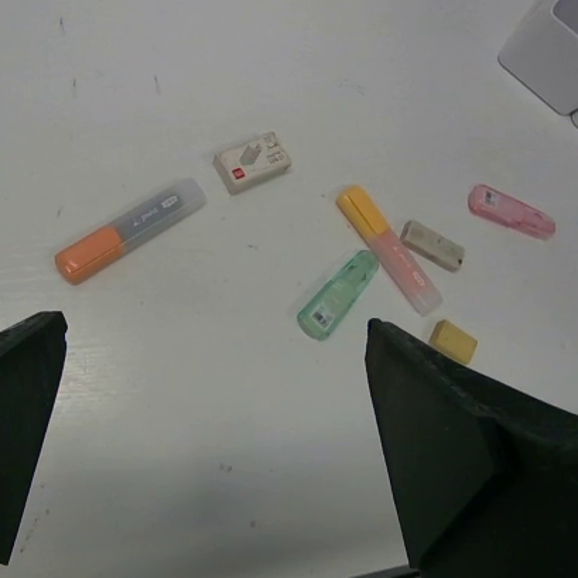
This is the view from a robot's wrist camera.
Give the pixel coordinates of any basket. Basket not found.
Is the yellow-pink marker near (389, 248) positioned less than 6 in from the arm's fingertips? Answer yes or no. No.
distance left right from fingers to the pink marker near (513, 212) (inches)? Right by 9.8 in.
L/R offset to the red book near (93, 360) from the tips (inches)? Not found.
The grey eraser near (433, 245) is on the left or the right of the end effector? Right.
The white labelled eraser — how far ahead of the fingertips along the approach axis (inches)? 9.9 in.
